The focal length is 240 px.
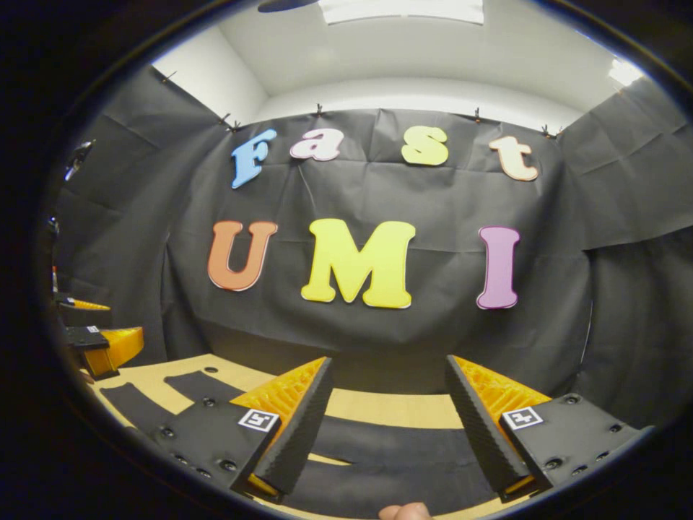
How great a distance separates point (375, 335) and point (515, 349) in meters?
0.507

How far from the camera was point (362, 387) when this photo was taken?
0.697 meters

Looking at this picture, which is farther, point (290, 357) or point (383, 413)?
point (290, 357)

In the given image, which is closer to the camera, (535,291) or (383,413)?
(383,413)

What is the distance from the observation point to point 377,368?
0.679 meters

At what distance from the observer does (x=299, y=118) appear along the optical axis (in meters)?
0.917

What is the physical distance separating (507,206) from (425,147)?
0.432 metres

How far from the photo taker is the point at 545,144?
0.684m

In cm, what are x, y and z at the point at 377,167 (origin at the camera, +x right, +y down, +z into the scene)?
(10.9, -40.3, 82.2)

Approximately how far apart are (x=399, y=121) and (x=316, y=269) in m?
0.825

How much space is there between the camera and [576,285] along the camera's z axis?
0.546 m

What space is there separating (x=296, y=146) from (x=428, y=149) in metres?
0.552

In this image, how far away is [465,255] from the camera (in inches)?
26.53

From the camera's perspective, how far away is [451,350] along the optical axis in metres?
0.639

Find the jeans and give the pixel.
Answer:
(394, 447)

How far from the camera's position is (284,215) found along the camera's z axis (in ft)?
2.618

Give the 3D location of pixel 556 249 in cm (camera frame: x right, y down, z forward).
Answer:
(78.1, -5.4, 60.1)
